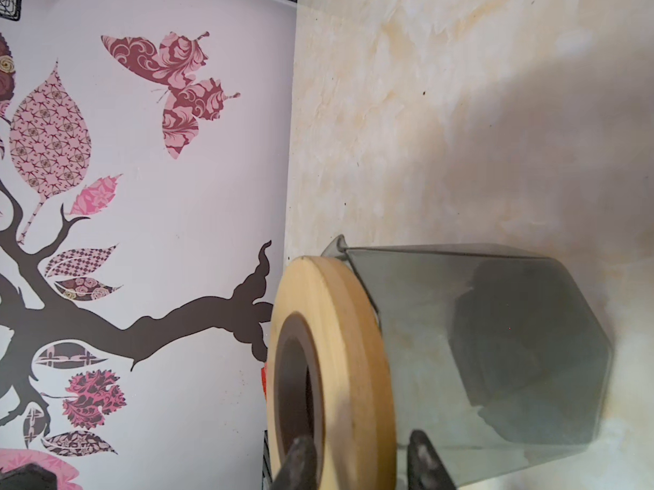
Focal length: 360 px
Operator: Measured from the camera, is the spot at <114, 117> farther than the spot at <621, 231>?
Robot: Yes.
Operator: Camera-to-spot at <129, 395> range?
Robot: About 602 millimetres.
Operator: Quick check: how far is the spot at <496, 12> from the spot at <198, 191>?
Robot: About 518 millimetres.
Operator: The spot at <340, 333> or the spot at <496, 12>: which one is farther away from the camera?
Robot: The spot at <496, 12>.
Operator: Say whether the spot at <198, 191> is located less than 490 millimetres from the camera that shot this.
Robot: No.
